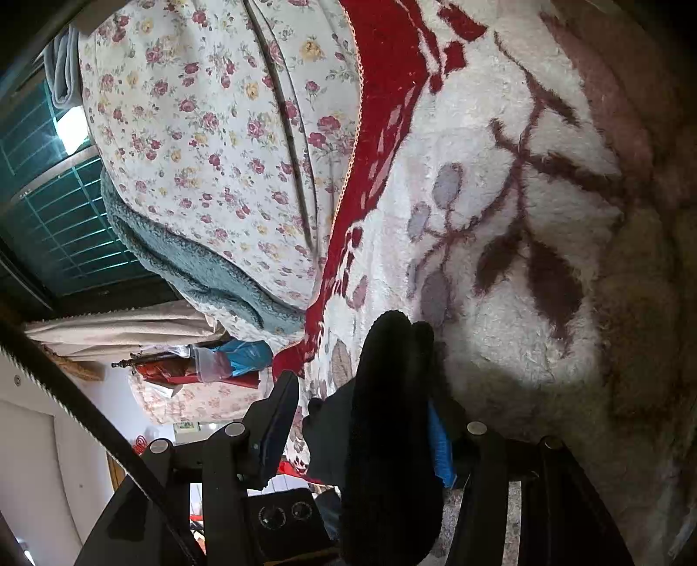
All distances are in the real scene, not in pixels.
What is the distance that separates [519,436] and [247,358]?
4.681ft

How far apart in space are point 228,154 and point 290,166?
0.417 feet

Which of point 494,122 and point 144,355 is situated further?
point 144,355

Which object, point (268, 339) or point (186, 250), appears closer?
point (186, 250)

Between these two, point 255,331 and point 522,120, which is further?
point 255,331

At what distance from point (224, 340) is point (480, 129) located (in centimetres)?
151.1

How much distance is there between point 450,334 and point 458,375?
0.018m

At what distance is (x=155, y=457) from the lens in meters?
0.055

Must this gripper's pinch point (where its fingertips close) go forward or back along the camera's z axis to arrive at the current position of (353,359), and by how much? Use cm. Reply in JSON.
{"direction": "forward", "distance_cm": 12.2}

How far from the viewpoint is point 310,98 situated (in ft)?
0.727

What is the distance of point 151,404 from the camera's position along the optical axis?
5.099ft

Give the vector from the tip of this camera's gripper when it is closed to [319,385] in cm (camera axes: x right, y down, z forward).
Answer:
(-6.0, 11.0, 37.0)

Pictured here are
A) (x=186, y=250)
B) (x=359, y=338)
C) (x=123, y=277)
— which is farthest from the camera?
(x=123, y=277)

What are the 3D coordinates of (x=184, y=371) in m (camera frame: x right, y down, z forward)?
(-1.014, 0.382, 1.383)

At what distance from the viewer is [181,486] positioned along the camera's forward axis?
0.055 meters

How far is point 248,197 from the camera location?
0.392 metres

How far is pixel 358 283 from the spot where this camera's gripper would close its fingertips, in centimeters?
13.0

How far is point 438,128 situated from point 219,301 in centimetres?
73.6

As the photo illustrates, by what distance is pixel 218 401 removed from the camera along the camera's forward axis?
1.722m

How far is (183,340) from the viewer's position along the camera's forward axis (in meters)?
1.208

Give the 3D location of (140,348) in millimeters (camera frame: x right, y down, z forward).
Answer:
(-1363, 260, 1346)

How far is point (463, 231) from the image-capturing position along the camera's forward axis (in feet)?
0.341

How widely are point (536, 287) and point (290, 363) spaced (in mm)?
914

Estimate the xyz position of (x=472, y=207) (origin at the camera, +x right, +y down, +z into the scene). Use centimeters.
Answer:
(5.0, -4.2, 9.7)

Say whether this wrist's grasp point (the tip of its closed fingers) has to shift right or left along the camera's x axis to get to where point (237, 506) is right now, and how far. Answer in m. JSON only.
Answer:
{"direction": "left", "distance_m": 0.027}

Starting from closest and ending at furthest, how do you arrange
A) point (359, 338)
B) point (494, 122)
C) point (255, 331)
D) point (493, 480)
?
1. point (493, 480)
2. point (494, 122)
3. point (359, 338)
4. point (255, 331)

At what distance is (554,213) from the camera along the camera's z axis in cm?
6.2
